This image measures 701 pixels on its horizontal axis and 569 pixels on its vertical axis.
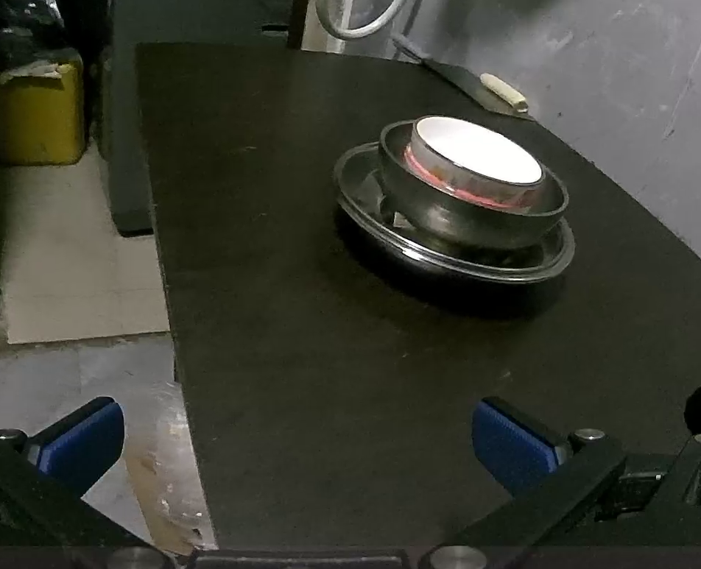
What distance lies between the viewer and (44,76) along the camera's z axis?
143.0 cm

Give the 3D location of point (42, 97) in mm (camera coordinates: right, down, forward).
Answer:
(-973, -598, 1477)

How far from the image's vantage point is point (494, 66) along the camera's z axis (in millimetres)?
722

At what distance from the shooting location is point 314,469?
0.210m

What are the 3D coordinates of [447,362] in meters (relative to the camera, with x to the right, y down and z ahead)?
(0.050, 0.040, 0.277)

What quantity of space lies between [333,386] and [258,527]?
0.263ft

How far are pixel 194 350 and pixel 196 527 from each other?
450mm

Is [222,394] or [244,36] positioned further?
[244,36]

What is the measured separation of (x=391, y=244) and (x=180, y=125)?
9.38 inches

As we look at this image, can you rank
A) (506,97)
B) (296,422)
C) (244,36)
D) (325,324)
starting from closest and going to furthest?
(296,422) → (325,324) → (506,97) → (244,36)

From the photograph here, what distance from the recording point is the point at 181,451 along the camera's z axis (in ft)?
2.124

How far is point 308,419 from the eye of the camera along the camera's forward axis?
9.03 inches

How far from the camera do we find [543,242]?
34.5 centimetres

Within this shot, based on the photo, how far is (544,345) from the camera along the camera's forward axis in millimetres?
305

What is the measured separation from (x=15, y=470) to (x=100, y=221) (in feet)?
5.184

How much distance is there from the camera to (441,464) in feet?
0.739

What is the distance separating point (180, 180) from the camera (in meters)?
0.360

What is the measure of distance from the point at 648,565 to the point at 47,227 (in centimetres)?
164.5

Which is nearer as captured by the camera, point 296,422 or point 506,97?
point 296,422

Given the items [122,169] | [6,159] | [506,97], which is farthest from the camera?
[6,159]

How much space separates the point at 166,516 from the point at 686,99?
0.727 meters

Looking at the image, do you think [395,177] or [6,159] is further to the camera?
[6,159]

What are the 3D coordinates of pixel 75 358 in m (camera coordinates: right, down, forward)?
(-0.606, 0.168, 1.103)
